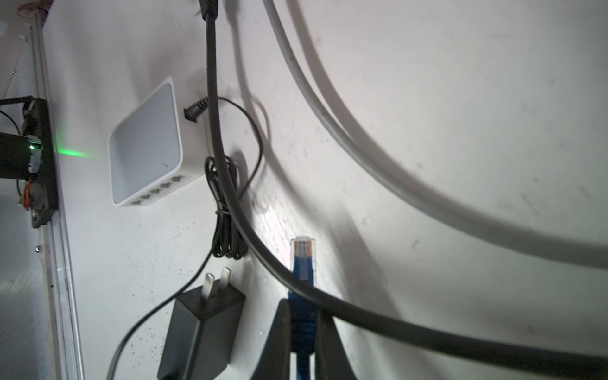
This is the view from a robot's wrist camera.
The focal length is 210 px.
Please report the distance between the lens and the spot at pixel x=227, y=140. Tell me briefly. Roughly 157 millimetres.
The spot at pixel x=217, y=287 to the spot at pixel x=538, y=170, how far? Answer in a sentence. I'd say 168 millimetres.
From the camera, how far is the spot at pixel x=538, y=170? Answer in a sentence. Its depth is about 80 millimetres.
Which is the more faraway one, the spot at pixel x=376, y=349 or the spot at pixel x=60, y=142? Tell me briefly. The spot at pixel x=60, y=142, by depth.
